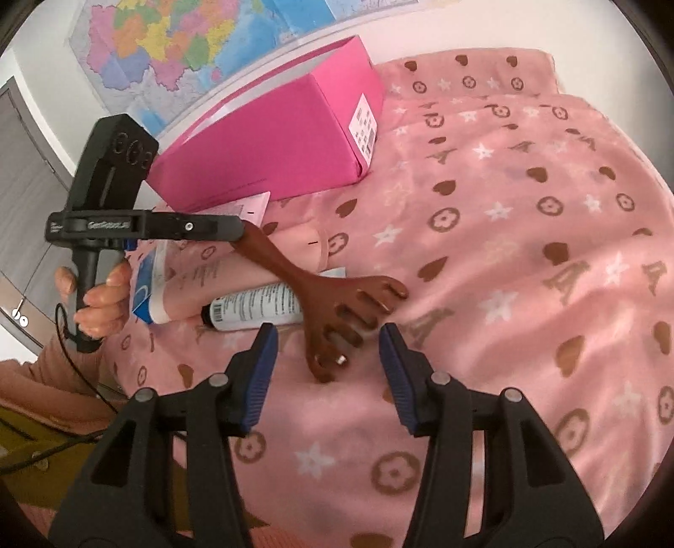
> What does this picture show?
A person holds a black gripper device beside a brown hand-shaped tool, some tubes and a pink box on a pink patterned cloth, with another gripper's jaws in the foreground.
> I need to know which is nearer the camera, the spot at x=278, y=232 or the spot at x=469, y=284.
Going with the spot at x=469, y=284.
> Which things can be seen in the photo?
Pink box, brown hand-shaped tool, tubes, patterned pink cloth, map, door, black grippers, a person's hand
> Say the depth of the brown massager near x=337, y=308. No need to be exact.
Roughly 5 in.
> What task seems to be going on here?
Handling a brown hand-shaped tool with grippers
